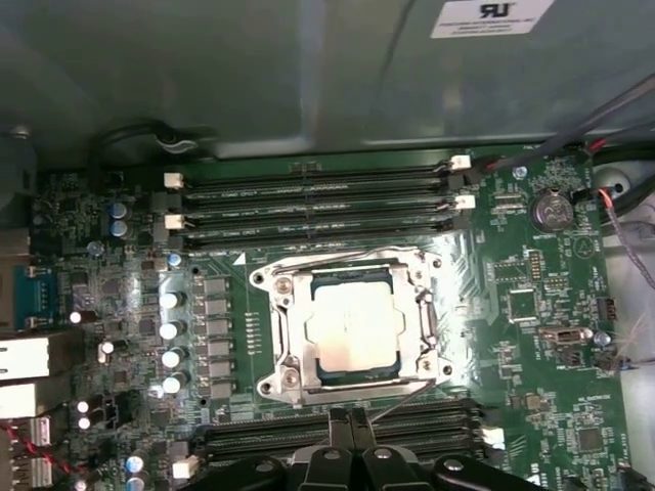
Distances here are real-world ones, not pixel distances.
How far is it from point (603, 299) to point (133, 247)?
251 mm

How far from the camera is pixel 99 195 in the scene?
20.8 centimetres

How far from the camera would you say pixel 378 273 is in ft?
0.681

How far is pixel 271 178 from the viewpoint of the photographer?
0.212 meters

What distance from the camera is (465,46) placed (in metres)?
0.127

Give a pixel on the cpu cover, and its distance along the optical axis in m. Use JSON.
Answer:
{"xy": [352, 322], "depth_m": 0.202}

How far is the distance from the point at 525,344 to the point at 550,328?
0.016 meters

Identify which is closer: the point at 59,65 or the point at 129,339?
the point at 59,65

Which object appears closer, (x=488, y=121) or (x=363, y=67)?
(x=363, y=67)

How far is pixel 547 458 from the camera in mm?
211

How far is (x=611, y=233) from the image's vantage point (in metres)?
0.241

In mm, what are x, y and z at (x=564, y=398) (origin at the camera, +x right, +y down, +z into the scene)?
(126, 79, 214)

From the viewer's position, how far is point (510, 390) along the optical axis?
0.697 ft

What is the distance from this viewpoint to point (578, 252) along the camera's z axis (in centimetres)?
22.2

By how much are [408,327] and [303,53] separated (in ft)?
0.448

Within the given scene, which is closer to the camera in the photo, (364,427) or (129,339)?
(364,427)

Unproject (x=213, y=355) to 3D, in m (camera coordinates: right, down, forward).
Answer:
(-0.056, 0.051, 0.198)

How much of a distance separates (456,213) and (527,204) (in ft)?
0.141
